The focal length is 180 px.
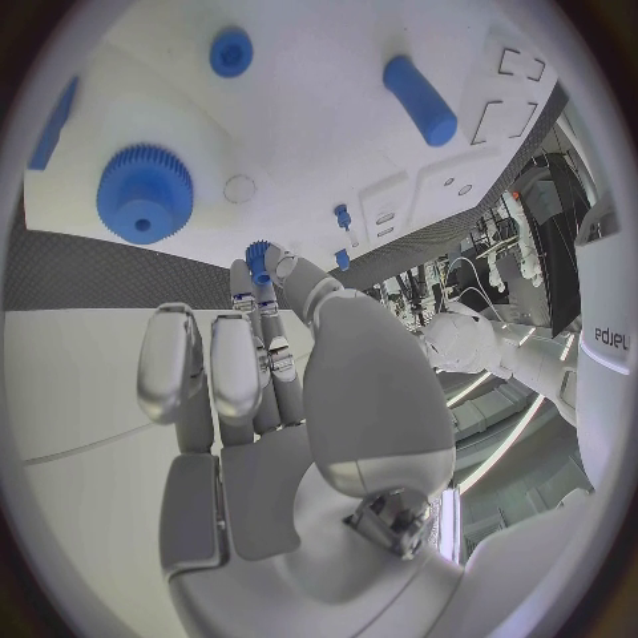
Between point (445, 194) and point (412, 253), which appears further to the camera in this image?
point (412, 253)

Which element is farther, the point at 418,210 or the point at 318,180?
the point at 418,210

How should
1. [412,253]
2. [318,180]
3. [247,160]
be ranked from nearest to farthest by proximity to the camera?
[247,160] < [318,180] < [412,253]

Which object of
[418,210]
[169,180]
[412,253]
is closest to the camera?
[169,180]

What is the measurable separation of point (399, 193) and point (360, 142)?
87 mm

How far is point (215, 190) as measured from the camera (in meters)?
0.102

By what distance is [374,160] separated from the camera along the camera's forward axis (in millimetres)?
121

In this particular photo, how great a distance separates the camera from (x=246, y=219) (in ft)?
0.471

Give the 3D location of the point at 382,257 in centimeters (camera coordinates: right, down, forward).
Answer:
(15.7, -11.3, 38.3)

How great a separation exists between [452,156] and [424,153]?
39mm

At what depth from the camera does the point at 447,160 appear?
12.3 centimetres

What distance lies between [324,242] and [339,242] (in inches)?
1.07

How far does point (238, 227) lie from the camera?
14.9cm

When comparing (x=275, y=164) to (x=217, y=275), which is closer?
(x=275, y=164)

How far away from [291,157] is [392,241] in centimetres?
27.1

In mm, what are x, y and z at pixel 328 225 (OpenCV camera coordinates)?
(19, -88, 200)

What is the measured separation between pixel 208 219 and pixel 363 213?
0.526 ft

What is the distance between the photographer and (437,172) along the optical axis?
0.135 metres

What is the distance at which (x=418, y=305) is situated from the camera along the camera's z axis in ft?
2.450

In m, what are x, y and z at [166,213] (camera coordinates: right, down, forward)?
(-0.083, -0.048, 0.075)

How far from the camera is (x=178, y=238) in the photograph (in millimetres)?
125

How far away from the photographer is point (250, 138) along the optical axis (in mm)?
79

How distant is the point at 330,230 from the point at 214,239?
133mm
